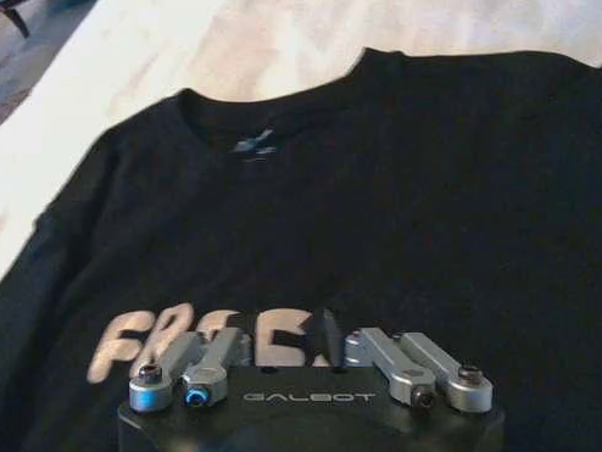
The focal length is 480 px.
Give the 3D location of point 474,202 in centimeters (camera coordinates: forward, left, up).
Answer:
(26.0, -9.2, 1.2)

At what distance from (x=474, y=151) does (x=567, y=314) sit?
0.348ft

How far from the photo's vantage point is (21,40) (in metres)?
3.343

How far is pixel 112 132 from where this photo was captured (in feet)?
1.420

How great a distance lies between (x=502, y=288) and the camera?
0.228 meters

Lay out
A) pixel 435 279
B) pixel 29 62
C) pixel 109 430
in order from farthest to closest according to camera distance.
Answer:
pixel 29 62
pixel 109 430
pixel 435 279

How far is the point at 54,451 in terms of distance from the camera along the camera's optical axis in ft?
0.913

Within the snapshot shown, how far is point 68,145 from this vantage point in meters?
0.494

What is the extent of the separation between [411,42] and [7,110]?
289.4 centimetres

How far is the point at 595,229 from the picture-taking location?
22.8 centimetres

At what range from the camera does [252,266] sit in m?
0.300

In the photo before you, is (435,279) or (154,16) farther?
(154,16)

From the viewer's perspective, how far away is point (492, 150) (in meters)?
0.275

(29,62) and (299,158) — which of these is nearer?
(299,158)

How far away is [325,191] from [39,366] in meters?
0.230

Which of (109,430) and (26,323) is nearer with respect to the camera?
(109,430)

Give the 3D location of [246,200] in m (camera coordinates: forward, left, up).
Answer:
(0.337, 0.039, 0.018)

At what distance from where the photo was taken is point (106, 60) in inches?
23.75

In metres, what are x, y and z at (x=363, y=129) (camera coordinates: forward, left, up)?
(0.325, -0.042, 0.065)

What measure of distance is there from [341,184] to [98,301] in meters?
0.192

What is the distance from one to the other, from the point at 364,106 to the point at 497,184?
4.48 inches

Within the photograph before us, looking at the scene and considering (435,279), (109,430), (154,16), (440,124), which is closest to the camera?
(435,279)

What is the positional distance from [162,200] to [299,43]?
189mm
